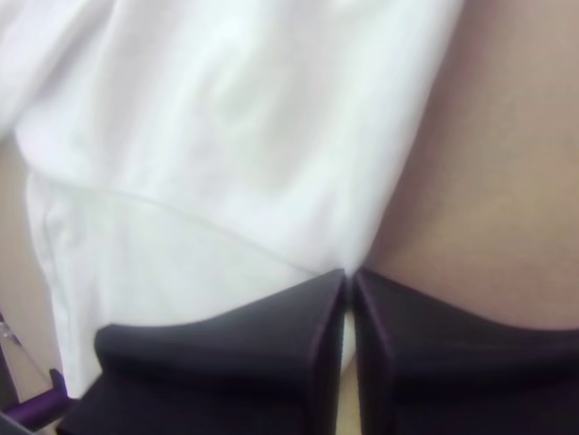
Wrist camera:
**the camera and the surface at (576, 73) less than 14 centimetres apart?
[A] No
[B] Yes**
B

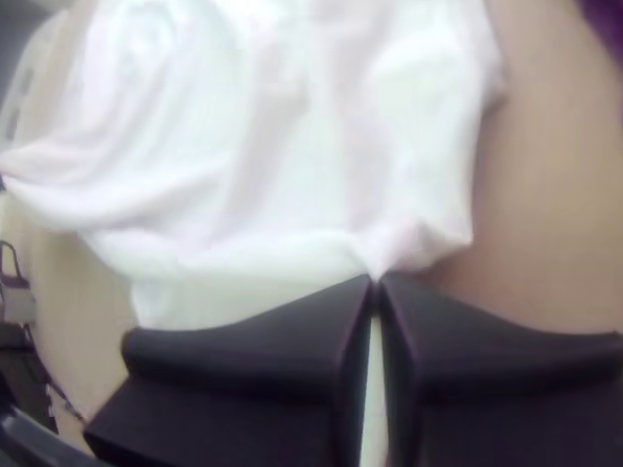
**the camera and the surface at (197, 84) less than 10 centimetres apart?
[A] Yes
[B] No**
B

